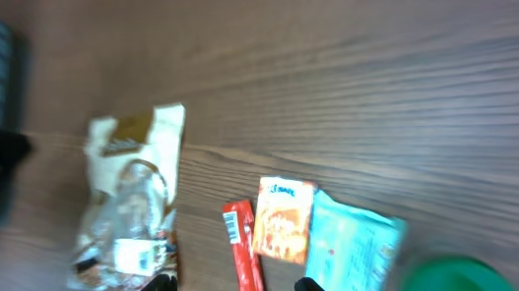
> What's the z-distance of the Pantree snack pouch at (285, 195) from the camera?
Approximately 12.1 inches.
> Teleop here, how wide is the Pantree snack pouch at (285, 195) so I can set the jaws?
Approximately 2.1 inches.
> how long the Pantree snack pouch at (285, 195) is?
Approximately 3.2 inches.
